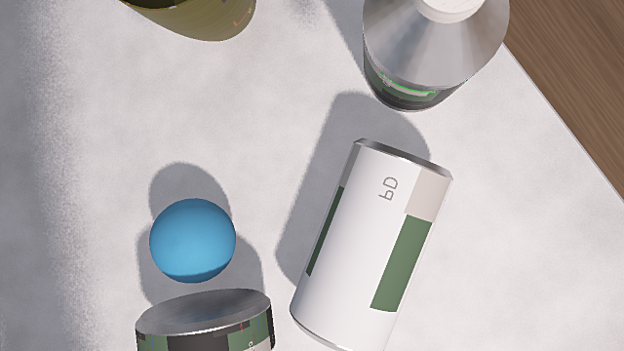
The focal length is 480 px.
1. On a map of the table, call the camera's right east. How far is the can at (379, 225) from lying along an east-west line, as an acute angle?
about 69 deg
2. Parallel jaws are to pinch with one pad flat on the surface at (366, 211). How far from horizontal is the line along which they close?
about 71 deg
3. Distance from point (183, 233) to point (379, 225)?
about 120 millimeters
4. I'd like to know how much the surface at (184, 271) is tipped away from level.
about 36 deg
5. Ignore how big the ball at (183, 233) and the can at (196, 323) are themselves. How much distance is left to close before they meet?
about 12 millimeters
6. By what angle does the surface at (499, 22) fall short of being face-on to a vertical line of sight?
about 58 deg
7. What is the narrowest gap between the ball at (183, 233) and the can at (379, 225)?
about 48 millimeters
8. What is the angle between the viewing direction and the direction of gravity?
about 7 deg
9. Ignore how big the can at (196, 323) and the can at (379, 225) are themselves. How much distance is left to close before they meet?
about 11 millimeters
